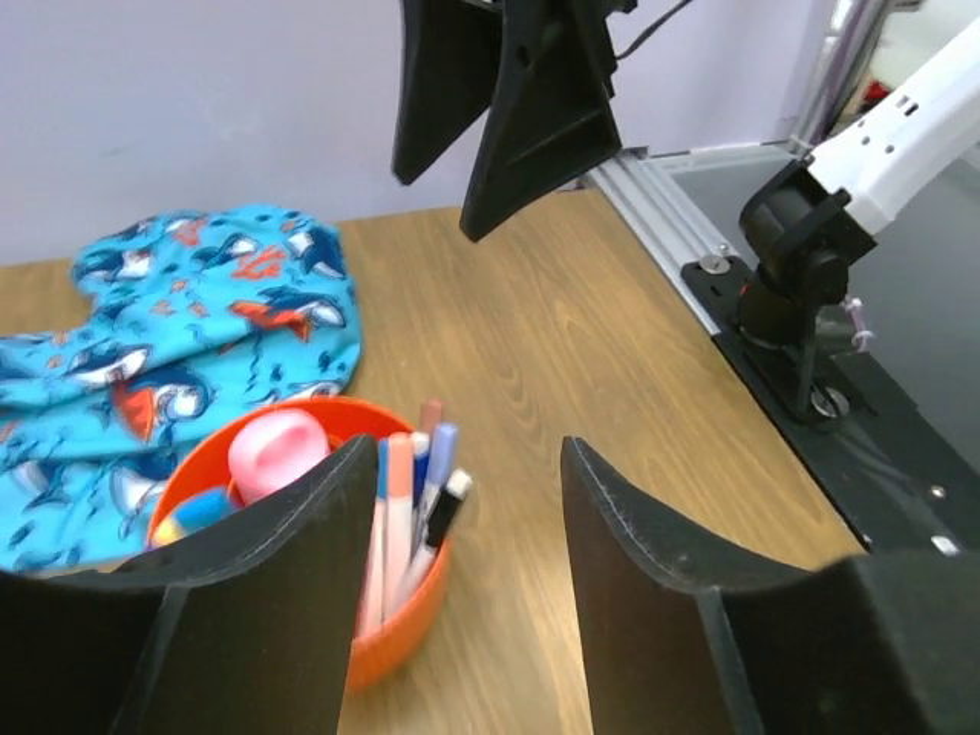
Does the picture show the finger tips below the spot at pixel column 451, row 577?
No.

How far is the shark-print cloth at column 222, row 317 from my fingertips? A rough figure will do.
I'd put it at 0.36 m.

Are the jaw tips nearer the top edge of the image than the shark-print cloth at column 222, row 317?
No.

